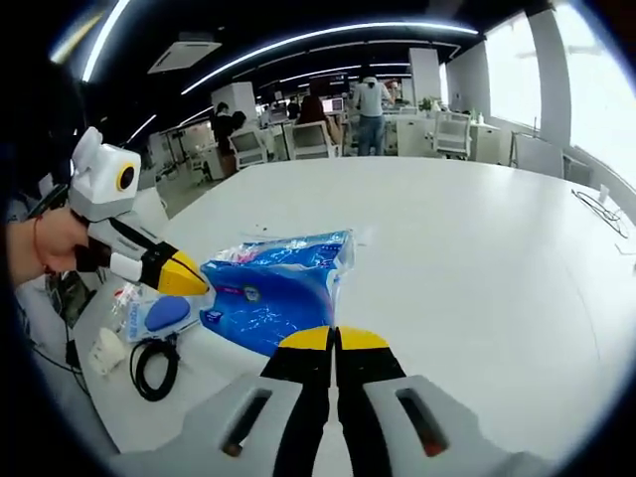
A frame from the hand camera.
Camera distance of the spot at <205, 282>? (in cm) approx. 16.6 cm
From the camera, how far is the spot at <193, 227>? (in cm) approx. 55.5 cm
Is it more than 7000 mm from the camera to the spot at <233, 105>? no
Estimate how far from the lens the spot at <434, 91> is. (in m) approx. 4.068 m
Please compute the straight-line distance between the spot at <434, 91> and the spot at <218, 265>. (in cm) approx. 611.7 cm
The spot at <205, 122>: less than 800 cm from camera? yes
